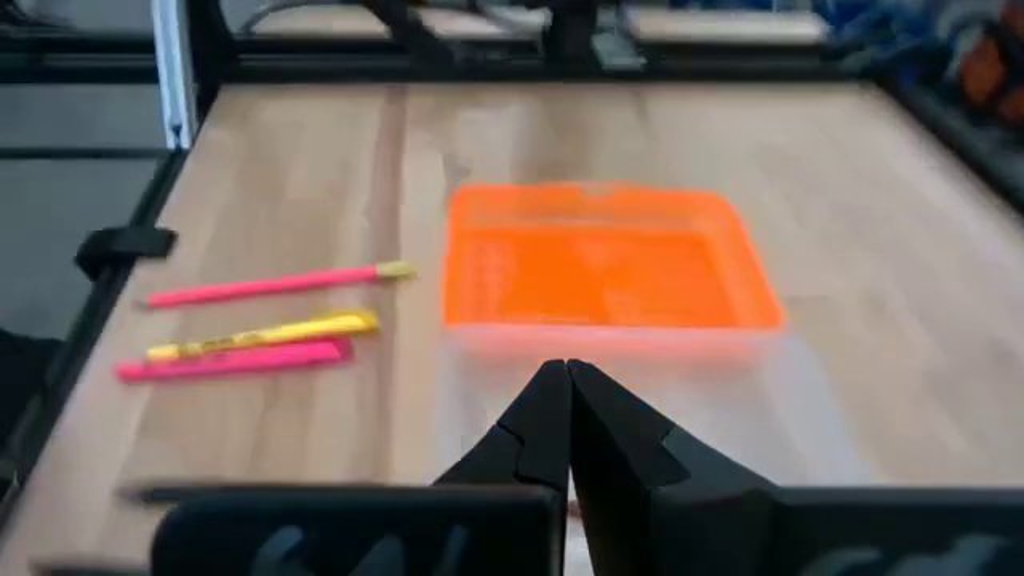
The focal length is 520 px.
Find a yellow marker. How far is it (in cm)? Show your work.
Pixel: (346, 322)
Edges: (147, 354), (375, 318)
Size in the image = √((375 − 147)² + (354 − 318)²) = 231 px
True size ≈ 13.4 cm
Depth = focal length × true size ÷ size in the image = 520 × 13.4 ÷ 231 = 30.2 cm
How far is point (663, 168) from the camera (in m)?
0.466
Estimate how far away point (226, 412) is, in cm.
29.4
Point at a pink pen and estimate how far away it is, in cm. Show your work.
Pixel: (314, 352)
Edges: (118, 375), (351, 349)
Size in the image = √((351 − 118)² + (375 − 349)²) = 234 px
True size ≈ 13.3 cm
Depth = focal length × true size ÷ size in the image = 520 × 13.3 ÷ 234 = 29.6 cm
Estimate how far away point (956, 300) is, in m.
0.380
